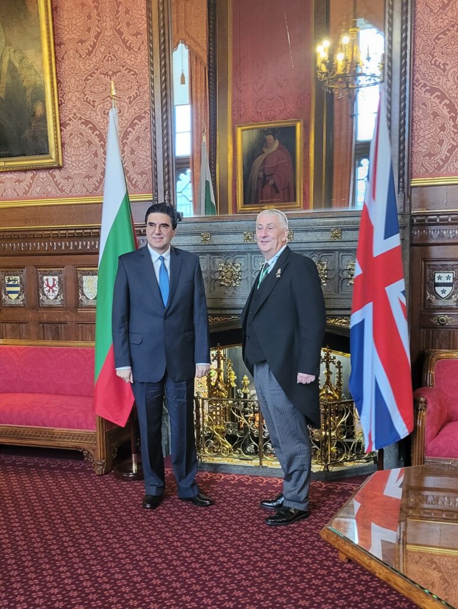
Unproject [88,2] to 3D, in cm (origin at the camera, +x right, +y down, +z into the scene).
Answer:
(-117, -252, 482)

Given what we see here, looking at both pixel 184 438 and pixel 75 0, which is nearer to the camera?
pixel 184 438

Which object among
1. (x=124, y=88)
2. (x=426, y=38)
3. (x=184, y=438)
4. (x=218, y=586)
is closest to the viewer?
(x=218, y=586)

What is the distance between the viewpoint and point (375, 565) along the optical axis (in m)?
1.95

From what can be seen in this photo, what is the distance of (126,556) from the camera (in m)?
2.77

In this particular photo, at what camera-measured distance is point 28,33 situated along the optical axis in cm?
496

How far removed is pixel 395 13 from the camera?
4.00 metres

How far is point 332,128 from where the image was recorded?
4199 millimetres

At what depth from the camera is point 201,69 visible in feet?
14.8

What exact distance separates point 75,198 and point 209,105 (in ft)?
4.70

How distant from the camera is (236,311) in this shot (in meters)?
4.41

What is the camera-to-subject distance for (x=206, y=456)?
4.16 meters

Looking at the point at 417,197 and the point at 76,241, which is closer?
the point at 417,197

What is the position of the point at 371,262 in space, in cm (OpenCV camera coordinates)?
(84, -25, 342)

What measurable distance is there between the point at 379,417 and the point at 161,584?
5.22 ft

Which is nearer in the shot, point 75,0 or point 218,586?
point 218,586

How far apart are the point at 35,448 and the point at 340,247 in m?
2.86

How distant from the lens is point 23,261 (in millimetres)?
5180

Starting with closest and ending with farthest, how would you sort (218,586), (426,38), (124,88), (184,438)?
(218,586) < (184,438) < (426,38) < (124,88)

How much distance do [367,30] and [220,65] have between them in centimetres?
111

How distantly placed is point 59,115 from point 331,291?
280 centimetres

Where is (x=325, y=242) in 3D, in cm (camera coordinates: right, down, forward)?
(69, -44, 414)

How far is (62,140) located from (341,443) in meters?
3.41
